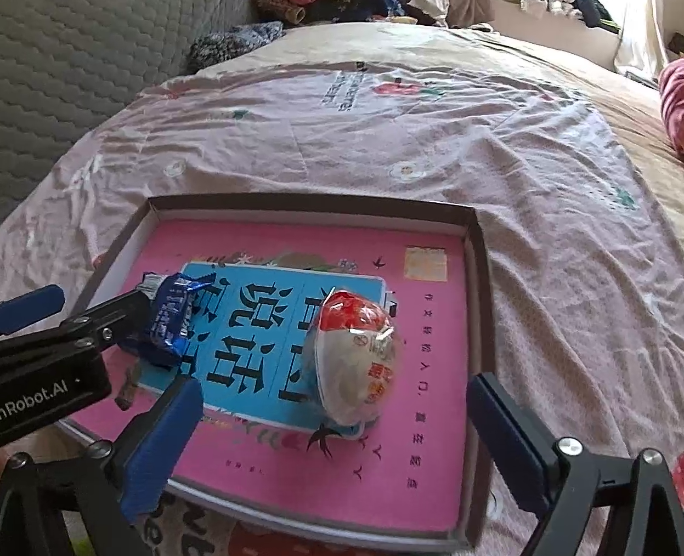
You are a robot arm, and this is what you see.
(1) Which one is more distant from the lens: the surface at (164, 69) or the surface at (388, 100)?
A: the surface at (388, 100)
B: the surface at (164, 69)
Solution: B
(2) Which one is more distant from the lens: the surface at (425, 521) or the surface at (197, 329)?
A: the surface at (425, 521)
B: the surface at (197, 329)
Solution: B
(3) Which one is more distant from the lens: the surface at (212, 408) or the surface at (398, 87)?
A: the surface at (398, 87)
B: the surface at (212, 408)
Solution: A
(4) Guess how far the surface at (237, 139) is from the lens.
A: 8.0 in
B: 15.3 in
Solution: B
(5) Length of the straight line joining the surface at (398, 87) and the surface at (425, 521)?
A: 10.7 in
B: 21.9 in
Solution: B
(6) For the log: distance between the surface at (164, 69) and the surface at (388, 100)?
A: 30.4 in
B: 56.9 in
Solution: A
